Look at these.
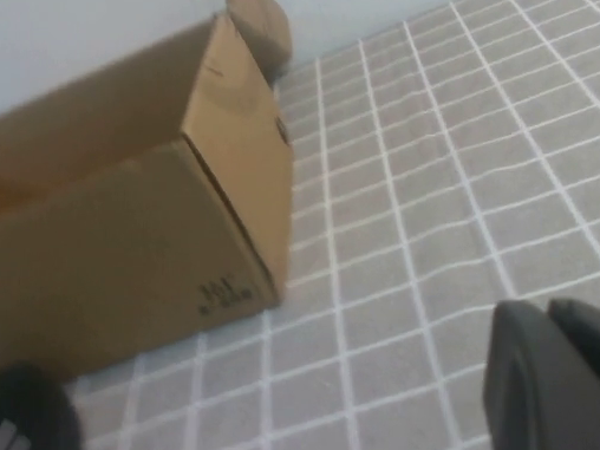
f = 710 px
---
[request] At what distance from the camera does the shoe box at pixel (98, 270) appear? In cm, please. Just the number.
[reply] 43.6
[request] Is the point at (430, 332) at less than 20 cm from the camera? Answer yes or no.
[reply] no
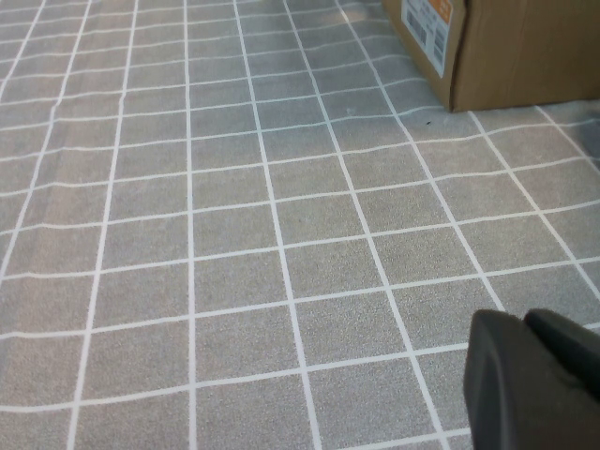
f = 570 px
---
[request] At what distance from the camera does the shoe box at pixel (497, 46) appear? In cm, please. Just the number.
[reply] 36.1
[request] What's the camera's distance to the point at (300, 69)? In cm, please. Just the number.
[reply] 46.0
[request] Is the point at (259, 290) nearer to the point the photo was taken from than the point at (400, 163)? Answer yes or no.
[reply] yes
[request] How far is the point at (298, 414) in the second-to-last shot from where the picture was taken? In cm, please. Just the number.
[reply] 37.6
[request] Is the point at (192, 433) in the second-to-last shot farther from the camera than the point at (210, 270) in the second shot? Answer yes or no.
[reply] yes
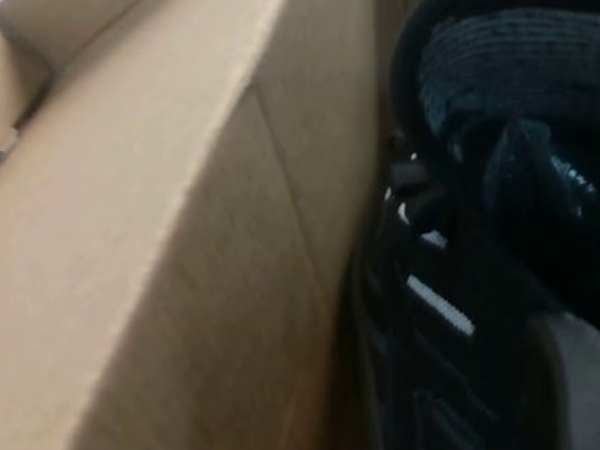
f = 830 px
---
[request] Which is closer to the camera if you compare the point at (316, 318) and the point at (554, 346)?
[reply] point at (554, 346)
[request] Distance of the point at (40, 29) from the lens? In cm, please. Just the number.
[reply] 35.8
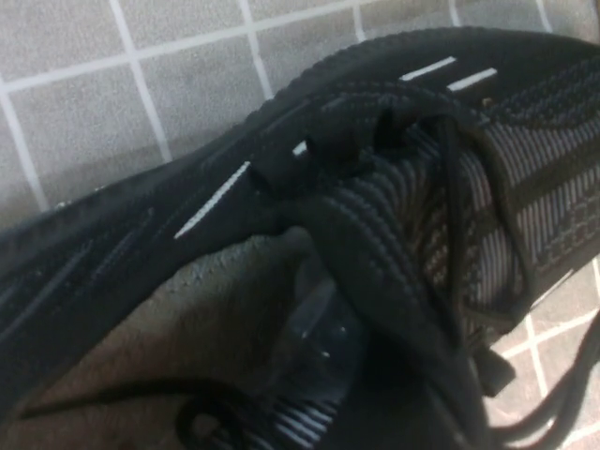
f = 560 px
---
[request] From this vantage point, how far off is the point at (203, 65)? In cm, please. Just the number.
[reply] 18.3
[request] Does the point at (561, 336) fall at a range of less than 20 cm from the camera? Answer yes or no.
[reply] no
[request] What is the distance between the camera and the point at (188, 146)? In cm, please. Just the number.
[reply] 18.3
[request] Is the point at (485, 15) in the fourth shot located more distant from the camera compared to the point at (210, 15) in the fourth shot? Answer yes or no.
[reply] yes
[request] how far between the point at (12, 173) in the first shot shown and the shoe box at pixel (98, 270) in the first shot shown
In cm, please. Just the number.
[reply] 25.2
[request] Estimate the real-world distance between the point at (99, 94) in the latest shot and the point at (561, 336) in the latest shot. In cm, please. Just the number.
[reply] 20.1
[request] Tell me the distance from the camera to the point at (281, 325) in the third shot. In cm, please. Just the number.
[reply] 20.0
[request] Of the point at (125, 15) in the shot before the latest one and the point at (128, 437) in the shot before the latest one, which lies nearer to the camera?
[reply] point at (128, 437) in the shot before the latest one
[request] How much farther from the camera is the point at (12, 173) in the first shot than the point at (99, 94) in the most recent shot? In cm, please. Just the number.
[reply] 46.1
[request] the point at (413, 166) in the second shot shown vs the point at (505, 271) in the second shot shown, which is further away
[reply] point at (413, 166) in the second shot shown
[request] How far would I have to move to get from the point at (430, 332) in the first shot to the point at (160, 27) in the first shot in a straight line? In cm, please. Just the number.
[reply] 51.5
